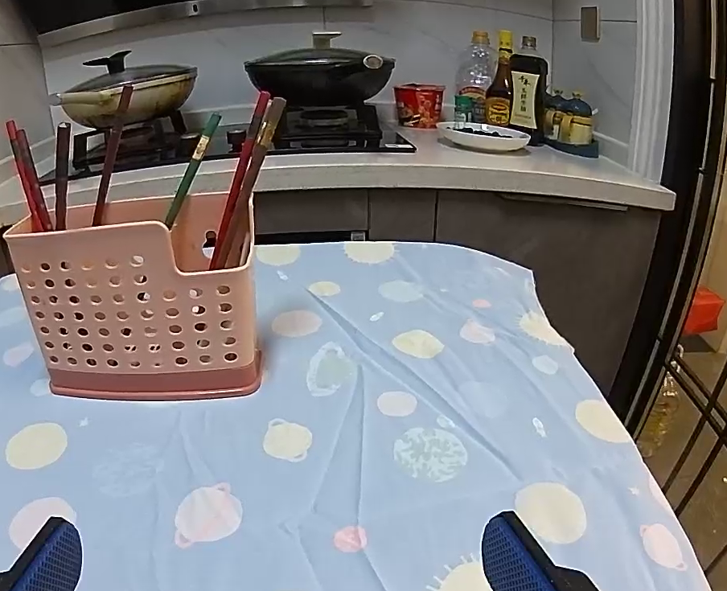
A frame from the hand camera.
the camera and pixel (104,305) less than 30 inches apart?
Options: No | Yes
Yes
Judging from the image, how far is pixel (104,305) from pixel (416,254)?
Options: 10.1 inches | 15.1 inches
15.1 inches
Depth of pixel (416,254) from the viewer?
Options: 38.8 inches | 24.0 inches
24.0 inches
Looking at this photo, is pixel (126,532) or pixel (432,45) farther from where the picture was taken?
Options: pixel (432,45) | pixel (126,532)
pixel (432,45)
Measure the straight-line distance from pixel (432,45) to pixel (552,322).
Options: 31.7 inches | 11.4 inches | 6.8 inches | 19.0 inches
31.7 inches
